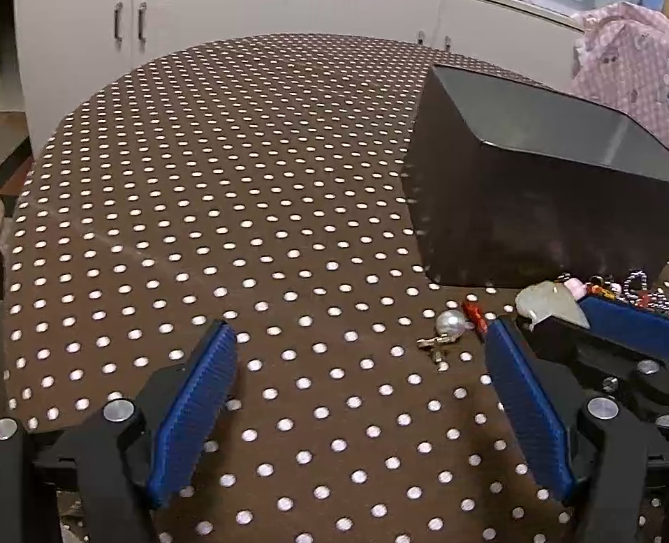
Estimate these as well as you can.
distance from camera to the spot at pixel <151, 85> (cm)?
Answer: 28.3cm
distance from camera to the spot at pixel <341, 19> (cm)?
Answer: 86.2cm
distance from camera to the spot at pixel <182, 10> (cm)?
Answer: 82.7cm
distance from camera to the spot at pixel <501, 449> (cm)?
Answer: 12.6cm
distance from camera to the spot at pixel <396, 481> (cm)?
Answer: 11.5cm
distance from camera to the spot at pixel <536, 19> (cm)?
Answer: 83.9cm
